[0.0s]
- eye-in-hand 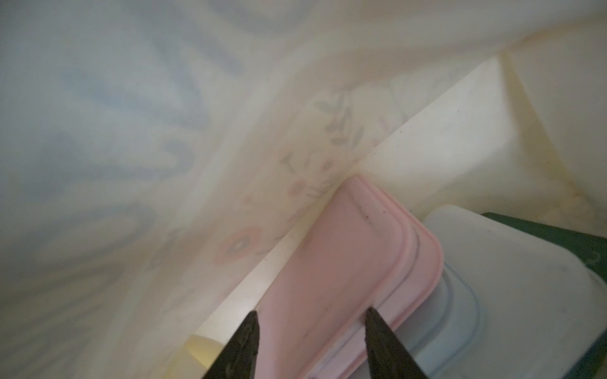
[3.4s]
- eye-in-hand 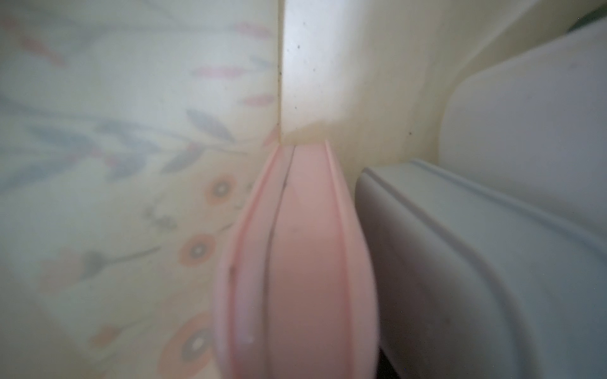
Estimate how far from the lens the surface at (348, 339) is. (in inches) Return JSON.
{"result_in": 2.2}
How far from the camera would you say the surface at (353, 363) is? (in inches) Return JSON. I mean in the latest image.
{"result_in": 2.2}
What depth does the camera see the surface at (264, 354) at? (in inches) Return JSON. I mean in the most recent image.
{"result_in": 2.2}
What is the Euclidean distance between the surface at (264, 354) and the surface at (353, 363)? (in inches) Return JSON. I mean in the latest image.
{"result_in": 0.9}
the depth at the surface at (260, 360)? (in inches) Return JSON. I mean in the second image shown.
{"result_in": 2.2}
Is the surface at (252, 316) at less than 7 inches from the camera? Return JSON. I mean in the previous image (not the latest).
{"result": true}
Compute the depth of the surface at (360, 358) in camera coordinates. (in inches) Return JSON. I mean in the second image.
{"result_in": 2.2}
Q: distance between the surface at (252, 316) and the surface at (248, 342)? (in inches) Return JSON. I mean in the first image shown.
{"result_in": 0.4}
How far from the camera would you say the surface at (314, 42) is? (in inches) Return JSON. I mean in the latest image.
{"result_in": 3.1}
